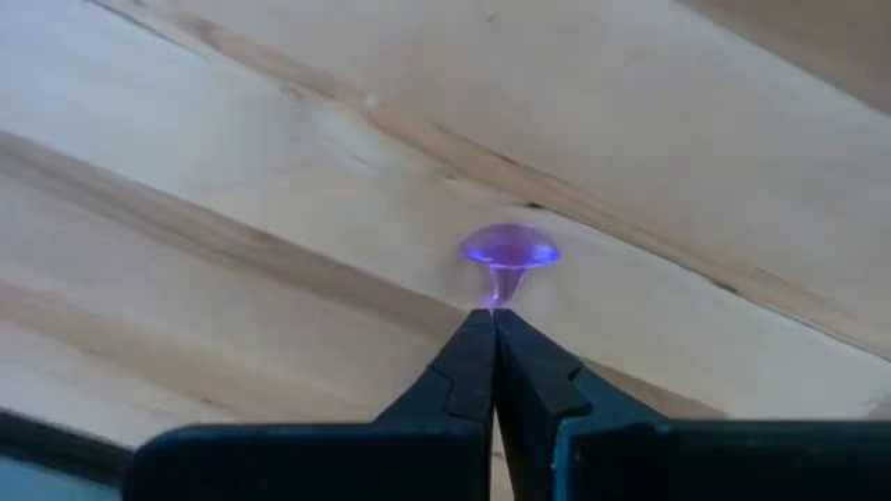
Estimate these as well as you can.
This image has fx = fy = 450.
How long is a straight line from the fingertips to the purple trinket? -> 2.1 cm
